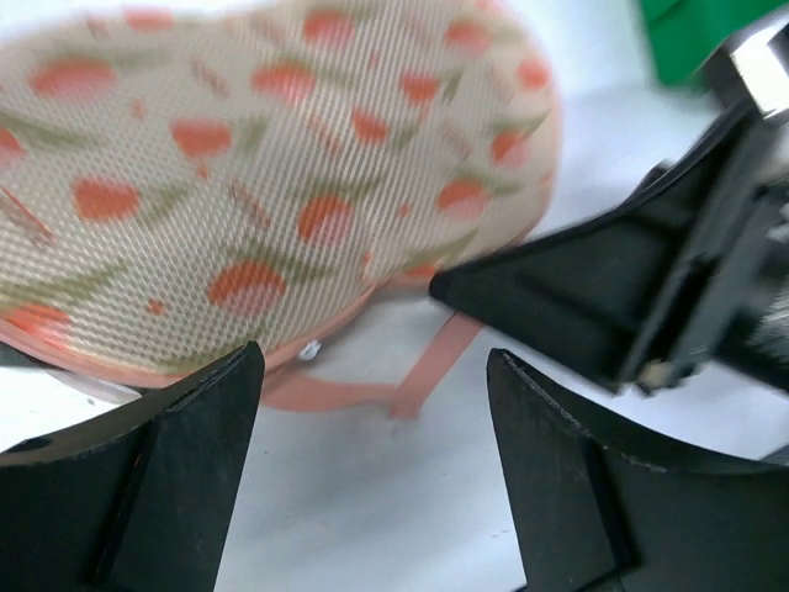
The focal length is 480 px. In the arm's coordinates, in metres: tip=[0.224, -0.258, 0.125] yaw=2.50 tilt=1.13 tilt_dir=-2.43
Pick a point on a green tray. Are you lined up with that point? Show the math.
Green tray: at (686, 30)
Where the gripper would land if lowered straight down: (292, 372)
Offset right in the picture: about 0.270 m
Offset up in the picture: about 0.260 m
Picture right, in the arm's axes = (cos(yaw), sin(yaw)) = (cos(2.50), sin(2.50)) = (-0.801, 0.598)
Picture up, in the arm's axes = (-sin(yaw), cos(yaw)) = (-0.598, -0.801)
Move = offset right * picture right + offset up * picture up = 0.270 * (-0.801, 0.598) + 0.260 * (-0.598, -0.801) = (-0.372, -0.047) m
Goal = tip + move = (0.224, -0.258) + (-0.372, -0.047) = (-0.148, -0.305) m
Distance to move = sqrt((-0.372)^2 + (-0.047)^2) = 0.375 m
Lined up (within 0.02 m)? 0.375 >= 0.02, so no
